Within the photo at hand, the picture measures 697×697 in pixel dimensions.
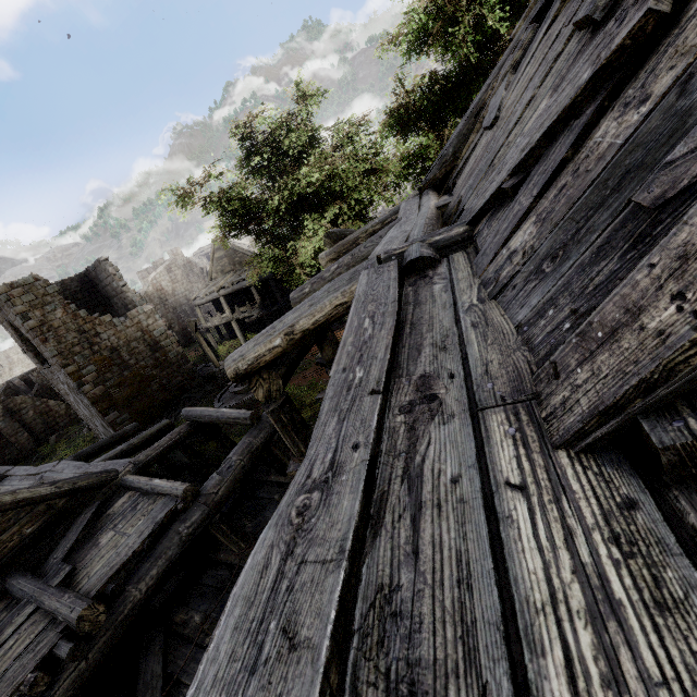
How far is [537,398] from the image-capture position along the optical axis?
1.30 metres

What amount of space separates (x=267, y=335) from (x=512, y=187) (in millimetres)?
2999

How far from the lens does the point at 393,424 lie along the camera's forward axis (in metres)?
1.52

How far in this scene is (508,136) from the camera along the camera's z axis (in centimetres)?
357

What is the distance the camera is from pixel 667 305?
930 millimetres

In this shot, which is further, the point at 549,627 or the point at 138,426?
the point at 138,426

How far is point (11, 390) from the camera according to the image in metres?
46.5

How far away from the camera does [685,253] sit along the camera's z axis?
94cm

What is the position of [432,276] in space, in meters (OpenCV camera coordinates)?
(0.70, -0.60, 2.88)

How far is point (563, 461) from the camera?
1058mm

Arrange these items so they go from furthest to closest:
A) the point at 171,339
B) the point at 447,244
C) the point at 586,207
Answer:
the point at 171,339 > the point at 447,244 > the point at 586,207

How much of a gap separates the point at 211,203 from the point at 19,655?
13.8 metres

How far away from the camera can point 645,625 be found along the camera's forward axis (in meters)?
0.70

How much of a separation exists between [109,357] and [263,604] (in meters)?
23.7

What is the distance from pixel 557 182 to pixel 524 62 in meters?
3.35

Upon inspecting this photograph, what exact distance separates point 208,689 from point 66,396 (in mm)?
28066

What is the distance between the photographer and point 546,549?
34.7 inches

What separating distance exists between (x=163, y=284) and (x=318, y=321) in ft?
157

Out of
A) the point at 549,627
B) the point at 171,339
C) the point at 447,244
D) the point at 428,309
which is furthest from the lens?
the point at 171,339

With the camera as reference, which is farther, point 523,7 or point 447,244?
point 523,7

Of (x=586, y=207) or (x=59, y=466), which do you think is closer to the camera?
(x=586, y=207)

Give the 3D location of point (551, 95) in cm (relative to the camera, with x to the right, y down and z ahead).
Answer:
(167, -208, 287)

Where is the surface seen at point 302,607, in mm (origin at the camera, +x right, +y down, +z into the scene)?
(-129, 722, 972)
